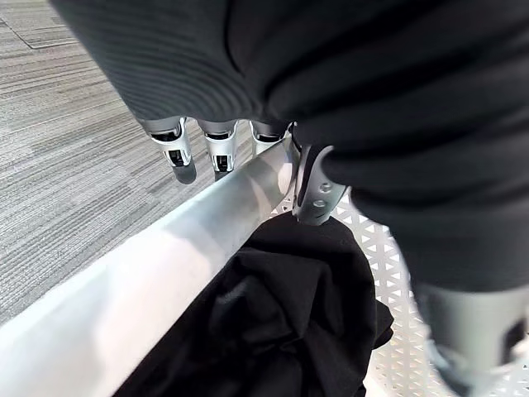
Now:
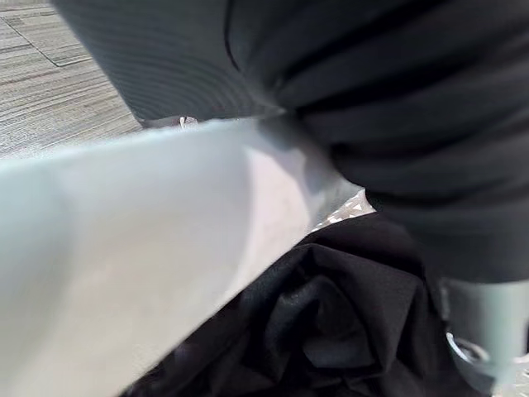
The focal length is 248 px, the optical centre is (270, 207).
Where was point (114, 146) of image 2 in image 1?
moved
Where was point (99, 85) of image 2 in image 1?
[75, 72]
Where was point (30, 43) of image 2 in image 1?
[3, 22]
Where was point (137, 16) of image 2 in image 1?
on the gripper
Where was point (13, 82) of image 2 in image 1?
out of view
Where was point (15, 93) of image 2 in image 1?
out of view
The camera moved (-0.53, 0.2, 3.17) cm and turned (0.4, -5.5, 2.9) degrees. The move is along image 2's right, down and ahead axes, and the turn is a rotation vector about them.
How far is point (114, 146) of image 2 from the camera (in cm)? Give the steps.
In image 1: it moved, so can't triangulate
Estimated depth ≈ 6.7 cm
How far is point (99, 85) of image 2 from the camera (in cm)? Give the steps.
In image 1: (75, 72)
Lens distortion: small
Without the rotation = (75, 72) rotated by (-0.4, 5.5, -2.9) degrees = (106, 92)
Shift in x = 106 − 99 = 7 px, too small to triangulate
Estimated depth ≈ 73.7 cm
